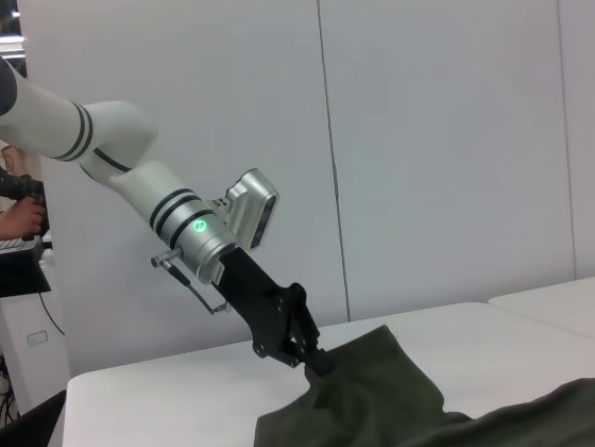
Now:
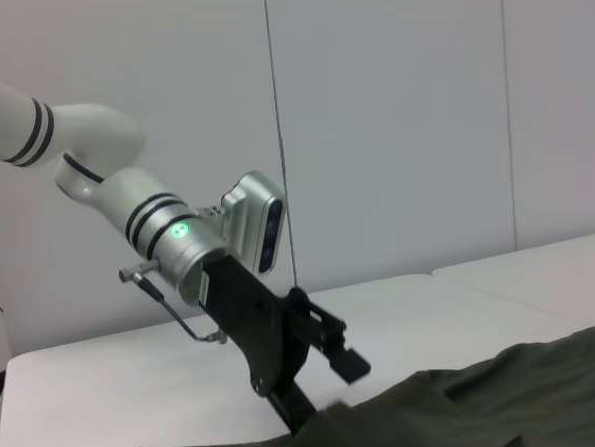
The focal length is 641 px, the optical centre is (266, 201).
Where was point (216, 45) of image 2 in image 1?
[271, 73]
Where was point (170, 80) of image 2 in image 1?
[226, 107]
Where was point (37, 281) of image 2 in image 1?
[97, 302]
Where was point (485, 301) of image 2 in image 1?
[544, 332]
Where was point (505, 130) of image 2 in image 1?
[563, 156]
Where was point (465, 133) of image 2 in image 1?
[522, 159]
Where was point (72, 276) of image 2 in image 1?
[130, 297]
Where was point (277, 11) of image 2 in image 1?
[331, 39]
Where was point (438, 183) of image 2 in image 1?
[493, 209]
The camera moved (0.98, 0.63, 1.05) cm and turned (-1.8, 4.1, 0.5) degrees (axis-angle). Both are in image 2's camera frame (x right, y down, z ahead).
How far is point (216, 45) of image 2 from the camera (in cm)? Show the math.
Same point in image 1: (271, 73)
Lens distortion: small
Corrected for the turn = (271, 73) rotated by (1.8, -4.1, -0.5) degrees = (224, 52)
Shift in x = 224 - 216 = 8 px, too small to triangulate
Depth ≈ 86.1 cm
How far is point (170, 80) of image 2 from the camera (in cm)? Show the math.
Same point in image 1: (226, 107)
Lens distortion: small
Corrected for the turn = (226, 107) rotated by (1.8, -4.1, -0.5) degrees = (178, 86)
Shift in x = 178 - 170 = 8 px, too small to triangulate
Depth ≈ 84.7 cm
